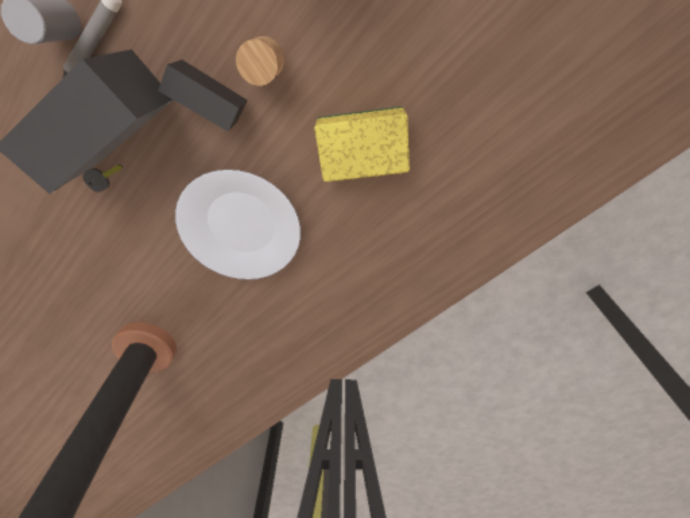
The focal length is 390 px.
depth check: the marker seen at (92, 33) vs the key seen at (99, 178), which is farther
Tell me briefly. Looks like the key.
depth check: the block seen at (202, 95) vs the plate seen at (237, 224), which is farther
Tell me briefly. Looks like the plate.
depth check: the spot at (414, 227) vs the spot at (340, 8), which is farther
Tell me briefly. Looks like the spot at (414, 227).
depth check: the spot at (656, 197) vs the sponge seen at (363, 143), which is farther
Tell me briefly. Looks like the spot at (656, 197).
